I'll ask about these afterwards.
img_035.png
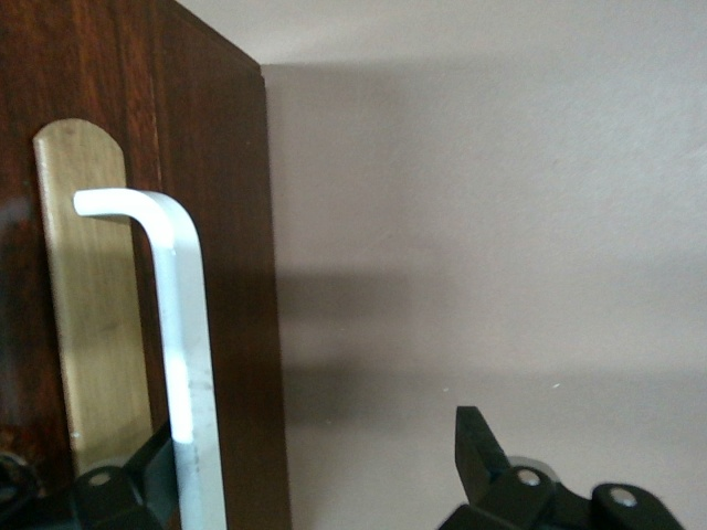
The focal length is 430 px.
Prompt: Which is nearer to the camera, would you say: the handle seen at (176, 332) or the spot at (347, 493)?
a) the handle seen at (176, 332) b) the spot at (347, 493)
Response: a) the handle seen at (176, 332)

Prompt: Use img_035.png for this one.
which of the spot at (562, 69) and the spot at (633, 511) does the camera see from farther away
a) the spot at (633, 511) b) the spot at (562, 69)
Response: b) the spot at (562, 69)

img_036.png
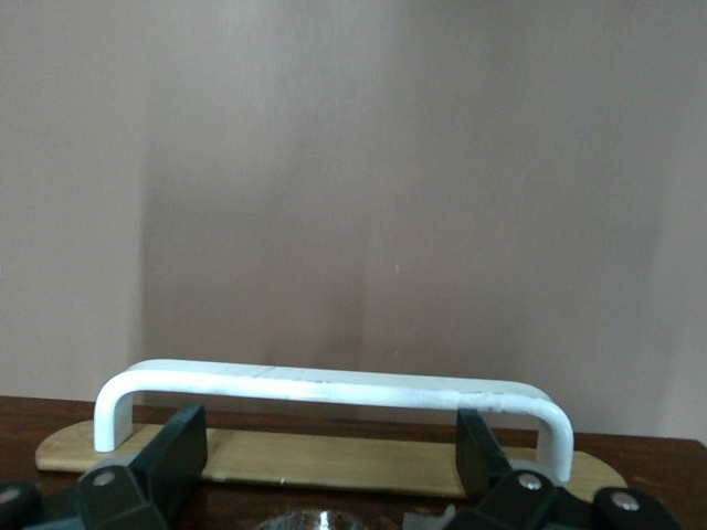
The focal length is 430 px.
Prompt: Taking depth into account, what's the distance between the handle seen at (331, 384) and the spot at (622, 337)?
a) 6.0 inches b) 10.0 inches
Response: b) 10.0 inches

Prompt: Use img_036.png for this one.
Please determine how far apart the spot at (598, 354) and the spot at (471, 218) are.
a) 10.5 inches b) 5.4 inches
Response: b) 5.4 inches

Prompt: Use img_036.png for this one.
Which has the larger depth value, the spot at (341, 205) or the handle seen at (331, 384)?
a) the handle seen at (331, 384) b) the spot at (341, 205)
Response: b) the spot at (341, 205)

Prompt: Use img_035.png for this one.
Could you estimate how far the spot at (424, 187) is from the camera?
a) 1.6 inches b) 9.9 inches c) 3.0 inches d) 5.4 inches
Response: b) 9.9 inches

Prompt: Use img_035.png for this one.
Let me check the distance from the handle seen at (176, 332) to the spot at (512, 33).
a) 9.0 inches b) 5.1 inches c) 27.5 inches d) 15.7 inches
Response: a) 9.0 inches

